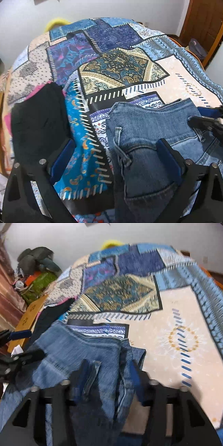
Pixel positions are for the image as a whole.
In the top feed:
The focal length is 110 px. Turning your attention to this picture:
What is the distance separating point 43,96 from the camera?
0.270 metres

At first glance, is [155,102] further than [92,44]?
No

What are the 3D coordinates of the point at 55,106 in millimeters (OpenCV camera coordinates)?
(-131, -11, 222)

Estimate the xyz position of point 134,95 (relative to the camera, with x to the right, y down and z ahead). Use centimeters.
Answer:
(5.0, -3.6, 22.9)

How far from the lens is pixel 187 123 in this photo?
0.136 m

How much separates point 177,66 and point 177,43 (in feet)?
0.554

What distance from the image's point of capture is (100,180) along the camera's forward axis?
124 mm

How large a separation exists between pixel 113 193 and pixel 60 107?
197mm

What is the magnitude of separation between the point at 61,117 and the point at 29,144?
0.432 feet

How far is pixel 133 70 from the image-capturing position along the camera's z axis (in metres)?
0.263

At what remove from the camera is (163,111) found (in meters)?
0.155

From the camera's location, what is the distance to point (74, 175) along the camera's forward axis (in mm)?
122

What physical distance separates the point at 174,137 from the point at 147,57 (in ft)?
0.952

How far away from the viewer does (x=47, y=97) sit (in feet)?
0.862

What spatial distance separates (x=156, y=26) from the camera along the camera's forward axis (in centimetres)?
125.8

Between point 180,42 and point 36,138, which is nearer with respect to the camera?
point 36,138

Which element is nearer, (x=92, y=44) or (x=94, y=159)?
(x=94, y=159)
